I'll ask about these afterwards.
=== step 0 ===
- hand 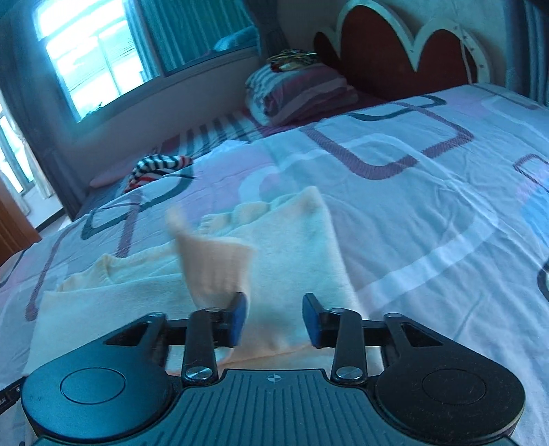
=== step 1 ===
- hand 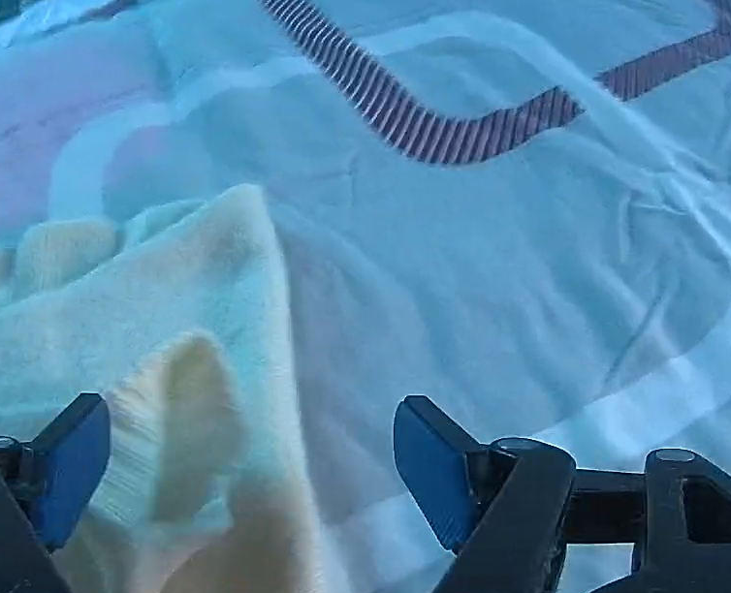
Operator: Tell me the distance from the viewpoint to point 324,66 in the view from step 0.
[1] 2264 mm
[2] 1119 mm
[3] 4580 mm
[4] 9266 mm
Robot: [2] 1119 mm
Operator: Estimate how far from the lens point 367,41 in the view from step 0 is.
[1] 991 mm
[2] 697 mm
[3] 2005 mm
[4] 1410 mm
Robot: [1] 991 mm
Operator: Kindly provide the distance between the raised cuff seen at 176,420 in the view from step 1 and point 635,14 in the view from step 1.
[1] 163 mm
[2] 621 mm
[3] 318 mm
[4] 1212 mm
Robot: [3] 318 mm
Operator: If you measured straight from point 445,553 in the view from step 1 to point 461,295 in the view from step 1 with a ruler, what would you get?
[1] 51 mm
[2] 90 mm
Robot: [2] 90 mm
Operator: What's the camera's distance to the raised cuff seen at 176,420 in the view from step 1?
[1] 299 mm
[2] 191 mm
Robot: [2] 191 mm
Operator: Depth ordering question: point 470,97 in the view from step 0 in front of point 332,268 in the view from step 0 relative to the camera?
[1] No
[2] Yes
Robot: [1] No
